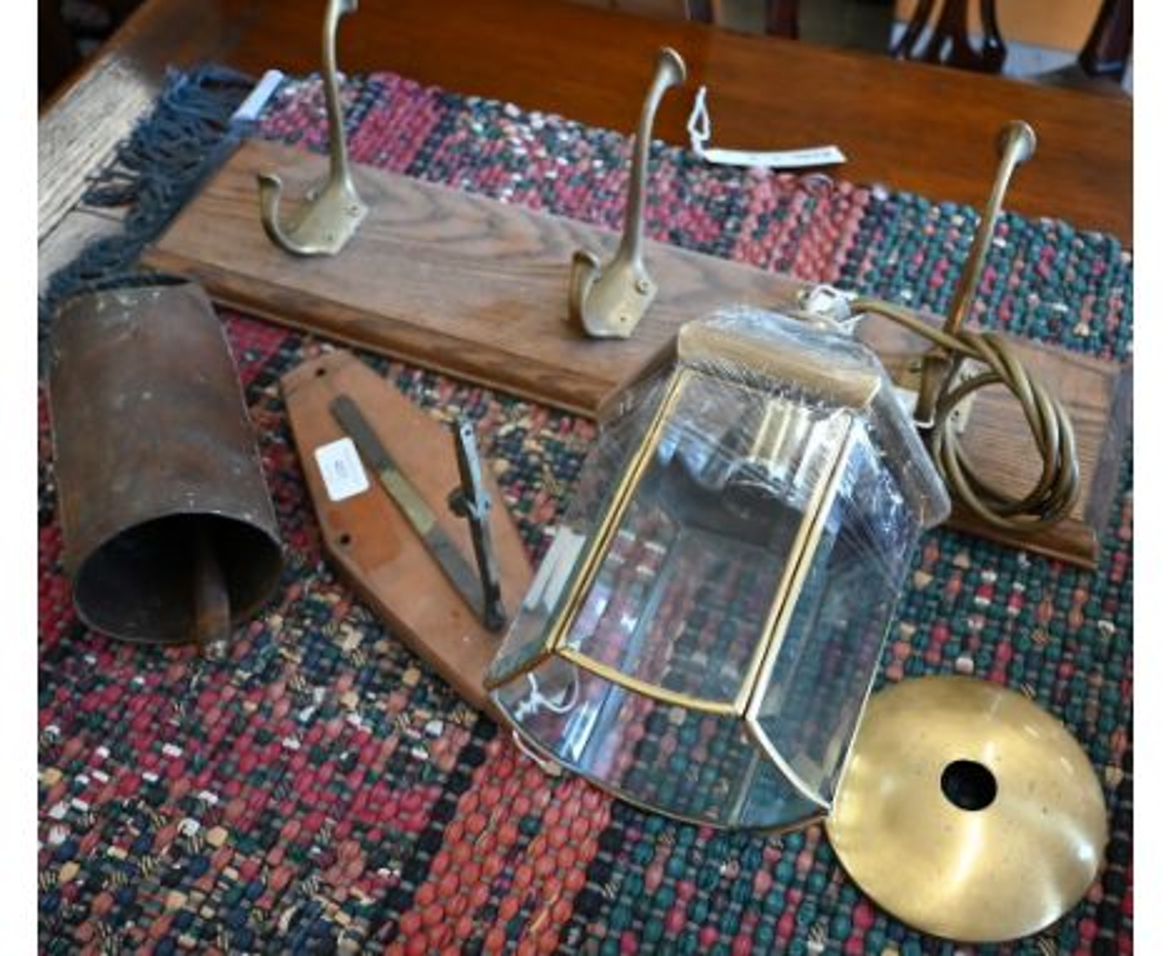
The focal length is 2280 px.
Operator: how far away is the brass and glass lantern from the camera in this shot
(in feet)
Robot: Roughly 3.8 ft from the viewpoint.
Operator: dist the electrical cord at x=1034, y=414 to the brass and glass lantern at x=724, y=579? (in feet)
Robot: The distance is about 0.7 ft.
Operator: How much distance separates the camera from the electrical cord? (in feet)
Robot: Somewhere near 4.0 ft.
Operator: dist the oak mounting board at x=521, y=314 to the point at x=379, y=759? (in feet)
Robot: Estimated: 1.0 ft.
